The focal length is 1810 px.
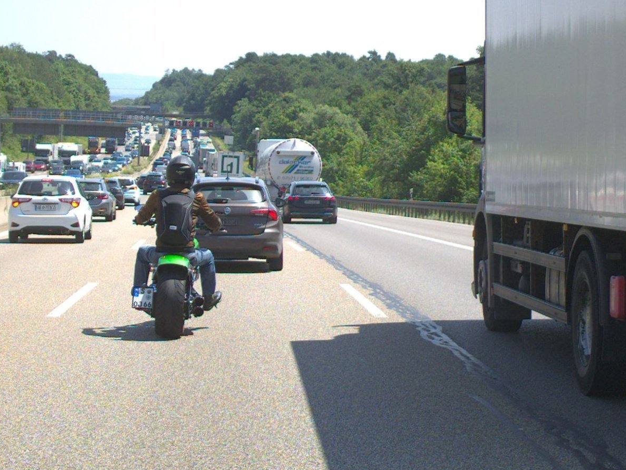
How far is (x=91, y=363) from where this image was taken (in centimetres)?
1434

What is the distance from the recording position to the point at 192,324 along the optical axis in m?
15.7

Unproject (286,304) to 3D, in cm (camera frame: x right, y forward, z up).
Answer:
(-31, 2079, -80)

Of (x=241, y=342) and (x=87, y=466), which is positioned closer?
(x=87, y=466)

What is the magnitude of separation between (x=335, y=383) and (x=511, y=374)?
1549 millimetres

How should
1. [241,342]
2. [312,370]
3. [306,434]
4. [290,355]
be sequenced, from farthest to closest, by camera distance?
[241,342]
[290,355]
[312,370]
[306,434]

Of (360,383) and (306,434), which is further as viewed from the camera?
(360,383)

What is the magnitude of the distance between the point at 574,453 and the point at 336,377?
149 inches

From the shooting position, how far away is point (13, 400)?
471 inches

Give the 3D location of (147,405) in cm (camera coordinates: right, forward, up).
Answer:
(-107, 1173, -110)

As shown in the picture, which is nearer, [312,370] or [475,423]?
[475,423]

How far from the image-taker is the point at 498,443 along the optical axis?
10.2 metres

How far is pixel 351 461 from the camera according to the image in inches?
376

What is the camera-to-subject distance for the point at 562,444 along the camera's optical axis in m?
10.2

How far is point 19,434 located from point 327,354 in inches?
198

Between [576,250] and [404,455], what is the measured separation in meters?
5.31

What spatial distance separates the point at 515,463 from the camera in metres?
9.53

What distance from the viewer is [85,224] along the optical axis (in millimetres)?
39195

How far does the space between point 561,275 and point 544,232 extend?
115 centimetres

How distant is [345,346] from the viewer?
1590 cm

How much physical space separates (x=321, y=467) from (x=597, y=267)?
3.93 meters

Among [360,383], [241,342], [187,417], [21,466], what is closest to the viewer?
[21,466]

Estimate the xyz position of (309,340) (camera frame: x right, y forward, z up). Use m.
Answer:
(-0.03, 16.45, -0.95)
